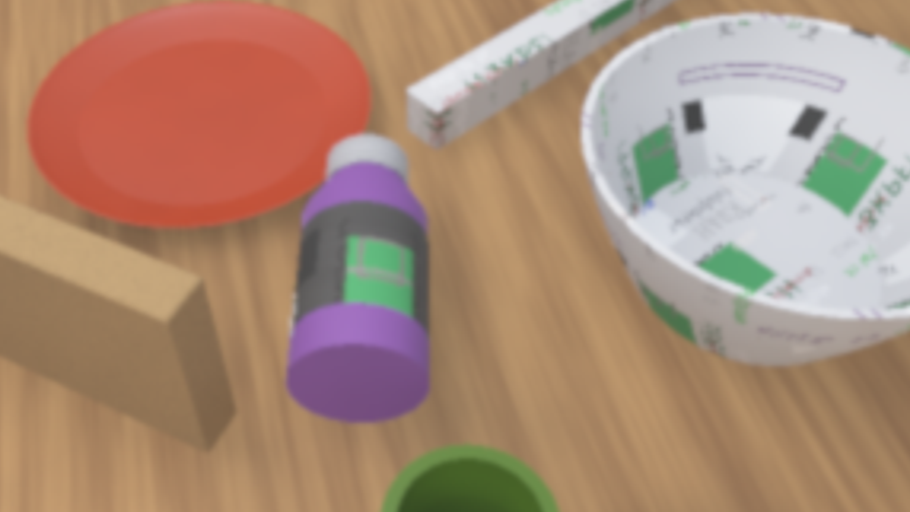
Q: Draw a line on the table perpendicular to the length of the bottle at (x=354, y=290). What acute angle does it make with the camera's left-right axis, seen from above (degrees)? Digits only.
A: 4
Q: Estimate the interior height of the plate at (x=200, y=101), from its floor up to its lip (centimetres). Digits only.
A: 0.8
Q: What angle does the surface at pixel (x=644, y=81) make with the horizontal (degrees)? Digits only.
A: 71
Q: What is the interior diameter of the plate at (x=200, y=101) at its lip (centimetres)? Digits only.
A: 13.9
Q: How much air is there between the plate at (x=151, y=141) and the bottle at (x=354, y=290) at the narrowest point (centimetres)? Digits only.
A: 0.7
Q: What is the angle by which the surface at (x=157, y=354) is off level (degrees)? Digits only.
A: 90
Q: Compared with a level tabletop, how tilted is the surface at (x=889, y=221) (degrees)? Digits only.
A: 64
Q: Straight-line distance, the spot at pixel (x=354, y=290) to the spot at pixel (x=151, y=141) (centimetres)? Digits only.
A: 14.9
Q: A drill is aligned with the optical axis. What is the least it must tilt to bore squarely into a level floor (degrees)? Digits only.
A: 41
